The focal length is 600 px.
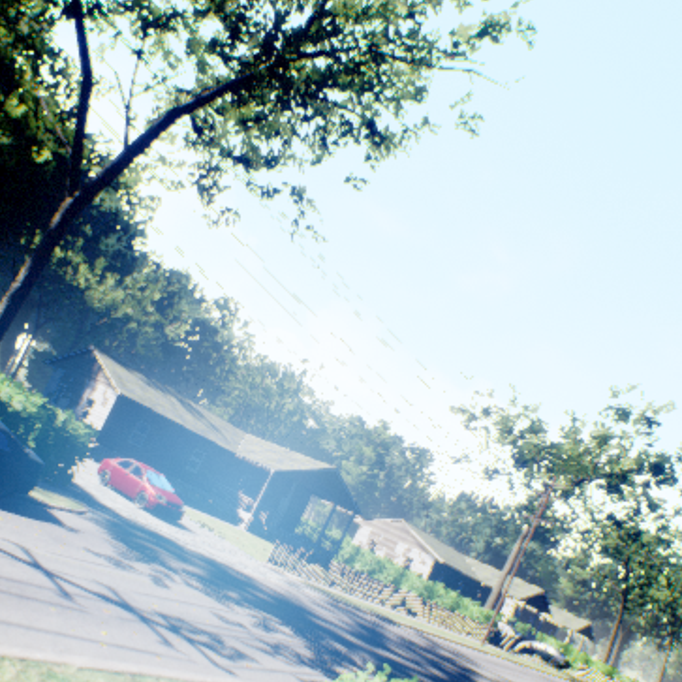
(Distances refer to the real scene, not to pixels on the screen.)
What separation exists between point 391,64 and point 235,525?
27884 mm

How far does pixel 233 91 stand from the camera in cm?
2070

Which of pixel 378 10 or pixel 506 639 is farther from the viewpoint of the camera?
pixel 506 639

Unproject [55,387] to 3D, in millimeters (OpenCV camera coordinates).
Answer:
(-20579, 3509, 41490)

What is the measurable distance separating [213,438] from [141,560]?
2734 cm

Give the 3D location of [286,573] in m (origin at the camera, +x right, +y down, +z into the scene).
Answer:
(-2.35, 10.10, 24.45)

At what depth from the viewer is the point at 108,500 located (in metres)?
21.1

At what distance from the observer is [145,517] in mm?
21486

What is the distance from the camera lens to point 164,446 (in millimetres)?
38655

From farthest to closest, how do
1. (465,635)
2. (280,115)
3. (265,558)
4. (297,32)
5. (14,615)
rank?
1. (465,635)
2. (280,115)
3. (265,558)
4. (297,32)
5. (14,615)

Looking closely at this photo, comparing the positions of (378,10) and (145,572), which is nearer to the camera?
(145,572)

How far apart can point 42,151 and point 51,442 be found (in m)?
9.79

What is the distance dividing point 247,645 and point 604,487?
1736 inches

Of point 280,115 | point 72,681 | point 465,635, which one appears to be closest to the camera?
point 72,681

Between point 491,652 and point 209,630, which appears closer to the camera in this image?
point 209,630

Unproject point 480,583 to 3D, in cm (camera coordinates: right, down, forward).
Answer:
(1597, 2827, 6735)

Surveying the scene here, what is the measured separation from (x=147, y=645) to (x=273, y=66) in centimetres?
1712

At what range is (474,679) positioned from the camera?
21.1 meters

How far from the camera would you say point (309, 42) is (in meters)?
20.8

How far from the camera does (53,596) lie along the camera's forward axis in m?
8.21

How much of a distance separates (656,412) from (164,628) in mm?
41750

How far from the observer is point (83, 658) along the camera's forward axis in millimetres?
6610

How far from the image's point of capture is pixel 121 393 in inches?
1368
